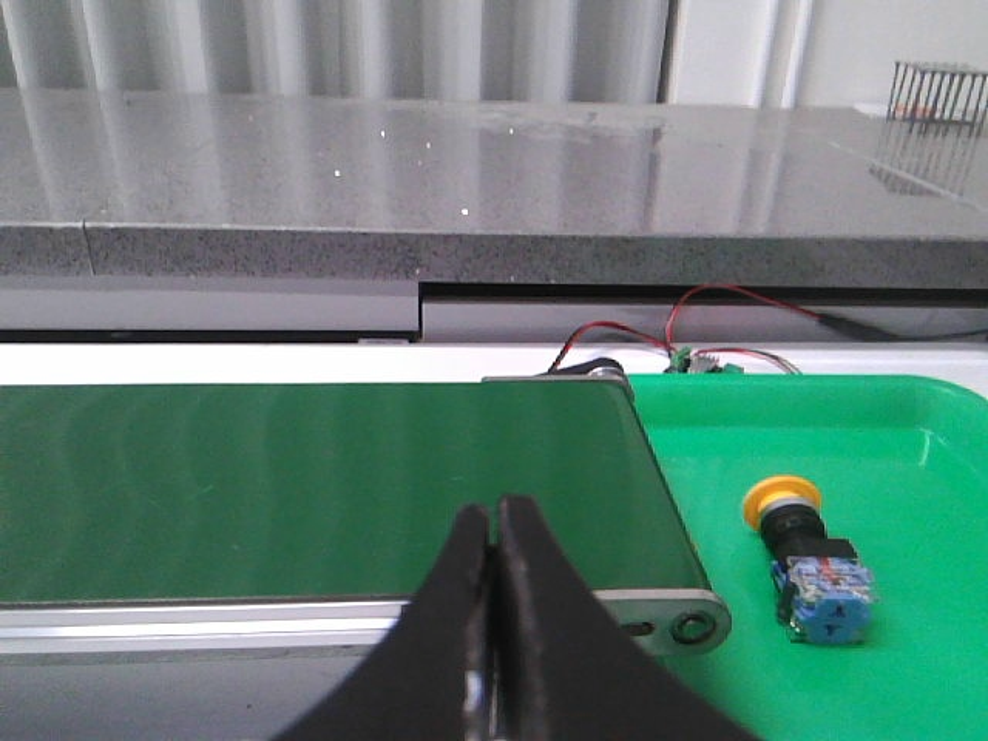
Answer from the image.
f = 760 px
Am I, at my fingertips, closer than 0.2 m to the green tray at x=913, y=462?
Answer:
no
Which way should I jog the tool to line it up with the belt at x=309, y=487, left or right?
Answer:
Going by the photo, left.
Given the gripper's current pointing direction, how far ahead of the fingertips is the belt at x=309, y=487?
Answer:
Close to 0.176 m.
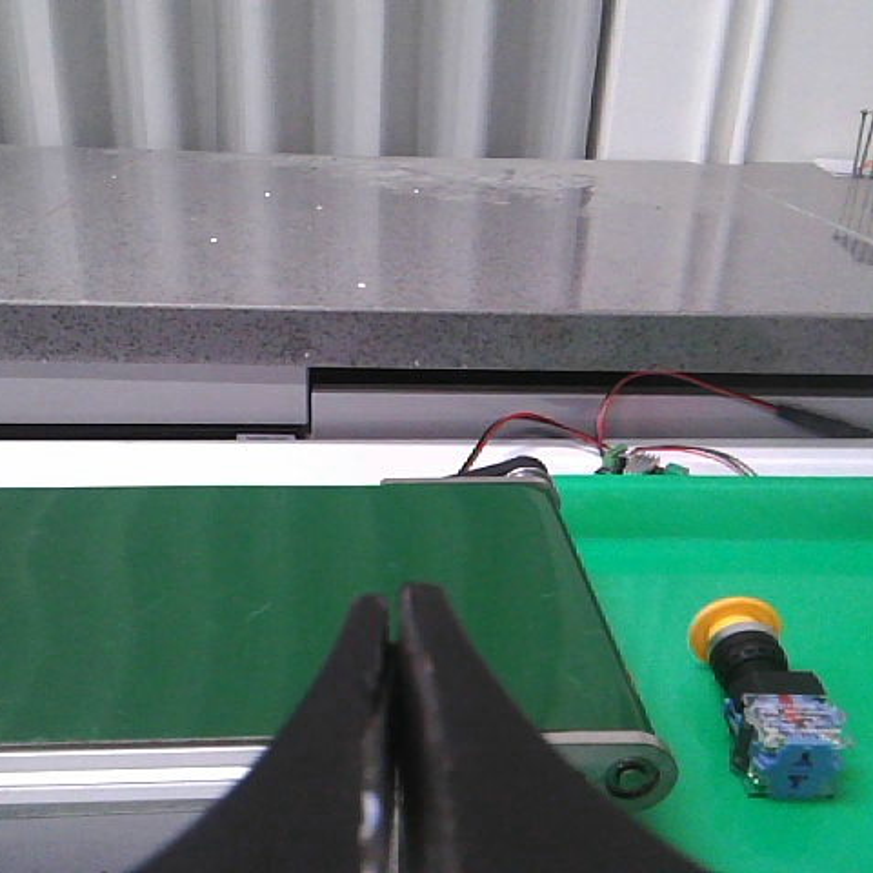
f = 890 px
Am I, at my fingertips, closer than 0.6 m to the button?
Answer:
yes
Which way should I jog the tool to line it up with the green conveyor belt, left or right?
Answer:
Going by the photo, left.
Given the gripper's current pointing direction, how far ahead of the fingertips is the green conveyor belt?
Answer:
Close to 0.177 m.
